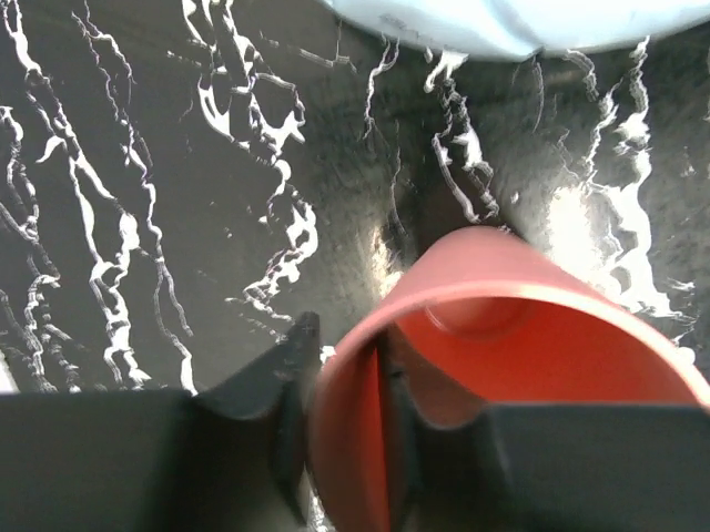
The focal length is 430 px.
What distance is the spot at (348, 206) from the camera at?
0.215 metres
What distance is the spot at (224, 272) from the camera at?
0.241 metres
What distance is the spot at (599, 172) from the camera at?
0.185 metres
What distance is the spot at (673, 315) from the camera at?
0.194 metres
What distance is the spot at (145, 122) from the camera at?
0.227 metres
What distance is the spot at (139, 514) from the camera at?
0.031 metres
